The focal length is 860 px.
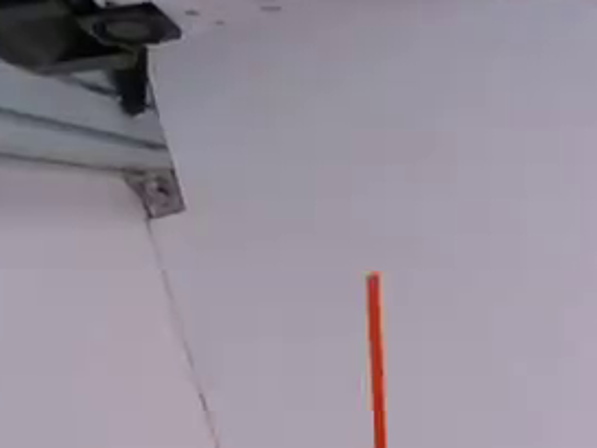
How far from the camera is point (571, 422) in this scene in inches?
29.92

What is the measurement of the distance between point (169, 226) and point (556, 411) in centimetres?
39.9

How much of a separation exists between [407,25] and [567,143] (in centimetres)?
17.5

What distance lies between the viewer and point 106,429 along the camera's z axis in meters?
0.624

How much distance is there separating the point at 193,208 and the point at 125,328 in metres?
0.156

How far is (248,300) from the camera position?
81.1cm

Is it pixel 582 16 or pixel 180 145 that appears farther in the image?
pixel 180 145

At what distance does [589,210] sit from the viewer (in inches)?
29.71

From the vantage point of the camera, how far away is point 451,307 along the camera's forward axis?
778mm

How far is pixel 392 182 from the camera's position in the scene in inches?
30.99

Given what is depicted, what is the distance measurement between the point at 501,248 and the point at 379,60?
200 mm

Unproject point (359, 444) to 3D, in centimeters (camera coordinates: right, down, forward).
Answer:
(5.7, 20.9, 79.5)

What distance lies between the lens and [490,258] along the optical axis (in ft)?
2.531

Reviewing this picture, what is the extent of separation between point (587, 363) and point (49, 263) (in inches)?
18.40

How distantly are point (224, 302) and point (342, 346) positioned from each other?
118 mm

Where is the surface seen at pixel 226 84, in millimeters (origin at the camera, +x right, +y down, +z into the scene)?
(-63, -124, 814)

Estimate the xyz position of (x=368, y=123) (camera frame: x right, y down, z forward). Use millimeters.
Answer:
(64, -89, 791)

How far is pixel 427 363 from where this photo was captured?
78.3 cm

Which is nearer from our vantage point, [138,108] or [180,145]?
[138,108]

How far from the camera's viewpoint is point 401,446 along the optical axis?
31.04 inches
